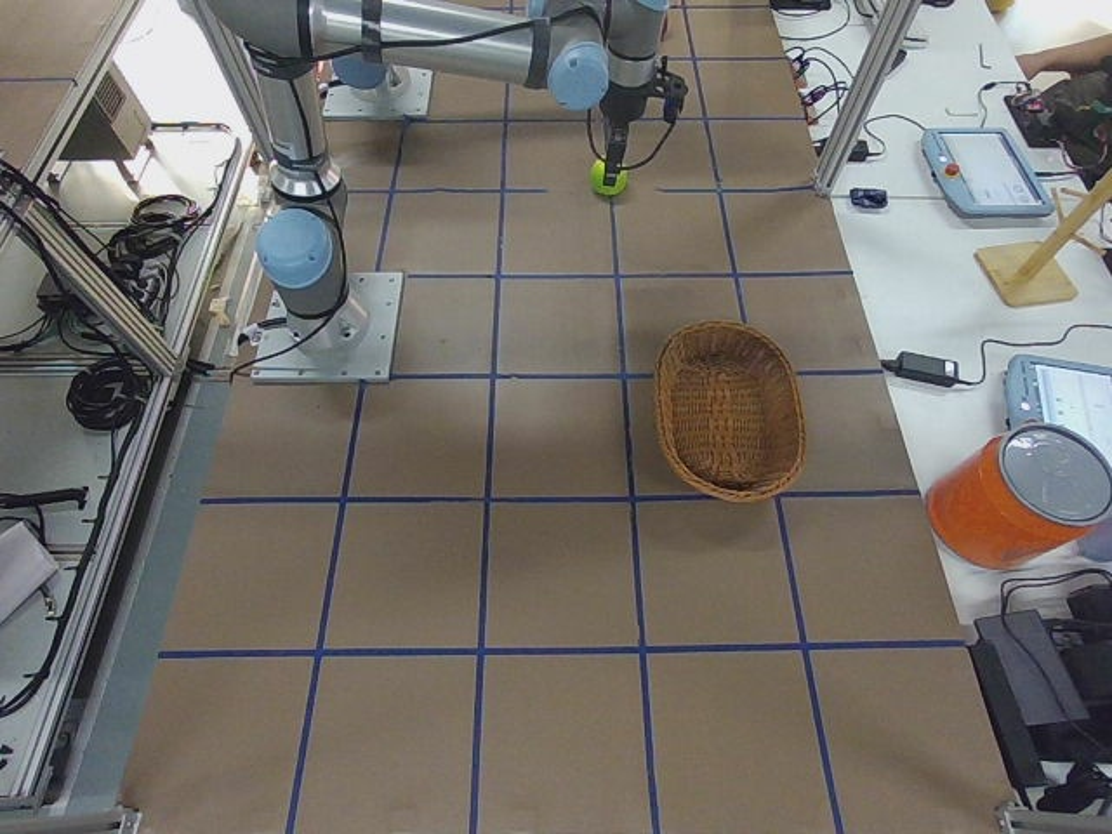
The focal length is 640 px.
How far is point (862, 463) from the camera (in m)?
1.087
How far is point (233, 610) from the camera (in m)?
0.978
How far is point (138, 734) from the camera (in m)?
0.891
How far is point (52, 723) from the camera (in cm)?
150.7
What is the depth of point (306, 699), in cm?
91.5
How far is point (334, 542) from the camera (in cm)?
102.9
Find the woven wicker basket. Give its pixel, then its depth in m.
(730, 405), 1.129 m
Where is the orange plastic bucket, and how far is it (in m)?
(1025, 492), 0.922 m
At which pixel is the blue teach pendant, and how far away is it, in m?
(977, 172), 1.524 m
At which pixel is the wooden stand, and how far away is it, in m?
(1025, 273), 1.367 m
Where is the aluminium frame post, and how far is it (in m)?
(890, 39), 1.102 m
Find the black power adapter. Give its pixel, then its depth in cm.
(925, 369), 125.4 cm
